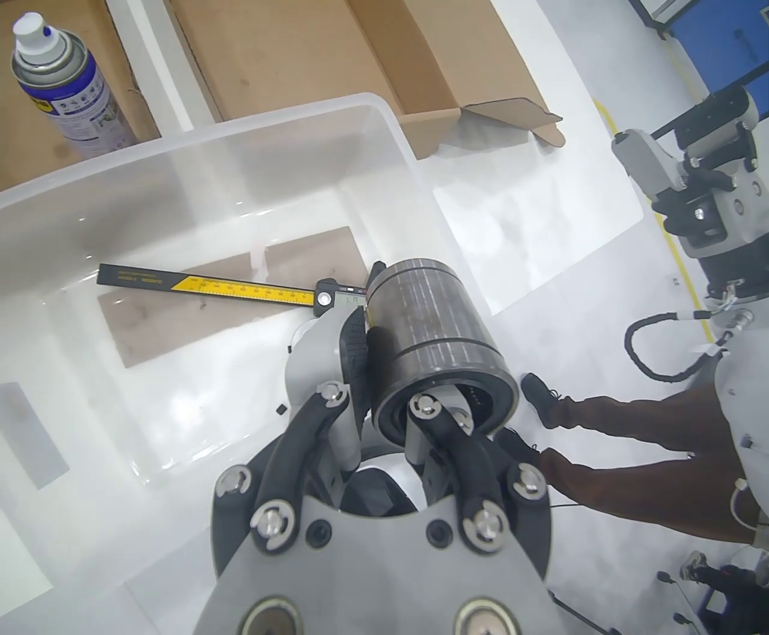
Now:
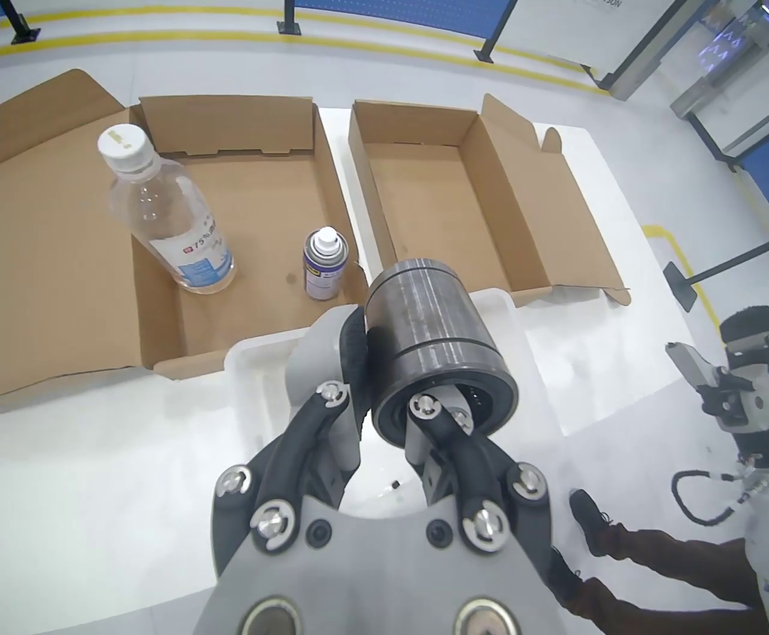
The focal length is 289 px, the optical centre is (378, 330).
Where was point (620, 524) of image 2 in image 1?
[568, 397]
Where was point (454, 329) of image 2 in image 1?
moved
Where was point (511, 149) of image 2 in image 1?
out of view
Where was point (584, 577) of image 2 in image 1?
[540, 449]
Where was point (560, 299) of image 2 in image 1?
[480, 144]
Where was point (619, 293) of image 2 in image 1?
[548, 130]
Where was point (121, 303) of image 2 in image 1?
out of view
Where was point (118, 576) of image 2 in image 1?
out of view
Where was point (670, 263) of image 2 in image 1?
hidden
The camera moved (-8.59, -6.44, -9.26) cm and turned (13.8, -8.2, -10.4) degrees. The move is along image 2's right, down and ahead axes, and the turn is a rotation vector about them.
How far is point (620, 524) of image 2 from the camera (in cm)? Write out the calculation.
Same point in image 1: (568, 397)
Lens distortion: too large to triangulate
Depth ≈ 105.1 cm
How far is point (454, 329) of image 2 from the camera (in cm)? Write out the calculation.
Same point in image 1: it moved, so can't triangulate
Depth ≈ 10.7 cm
